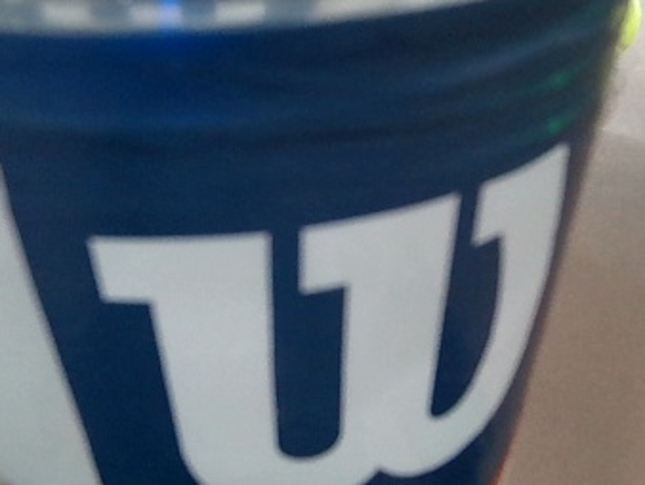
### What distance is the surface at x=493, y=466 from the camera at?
Maybe 10.0 centimetres.

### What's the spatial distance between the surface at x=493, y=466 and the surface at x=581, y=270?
Around 25.7 centimetres.

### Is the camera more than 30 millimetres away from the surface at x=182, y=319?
yes

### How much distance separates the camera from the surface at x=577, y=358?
Close to 29.6 centimetres.

